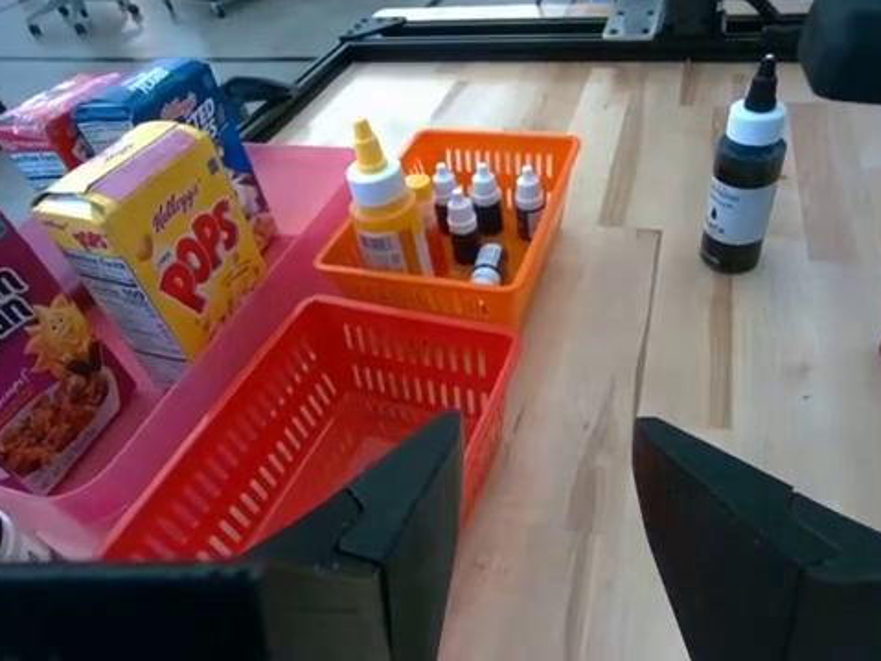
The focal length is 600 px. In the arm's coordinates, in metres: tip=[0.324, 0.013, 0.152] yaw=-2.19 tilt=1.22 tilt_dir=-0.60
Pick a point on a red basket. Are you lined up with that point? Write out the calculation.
Red basket: pixel (324, 431)
Going straight down, the gripper lands: below the image
Error right in the image: about -0.105 m
Error up in the image: about 0.128 m
Image right, in the arm's axes = (cos(yaw), sin(yaw)) = (cos(-2.19), sin(-2.19)) = (-0.580, -0.814)
Image up, in the arm's axes = (-sin(yaw), cos(yaw)) = (0.814, -0.580)
Move = error right * image right + error up * image up = -0.105 * (-0.580, -0.814) + 0.128 * (0.814, -0.580) = (0.165, 0.011) m
Target = tip + move = (0.324, 0.013) + (0.165, 0.011) = (0.489, 0.024) m
Distance to move = sqrt(0.165^2 + 0.011^2) = 0.165 m
Lined up (within 0.02 m)? 0.165 >= 0.02, so no
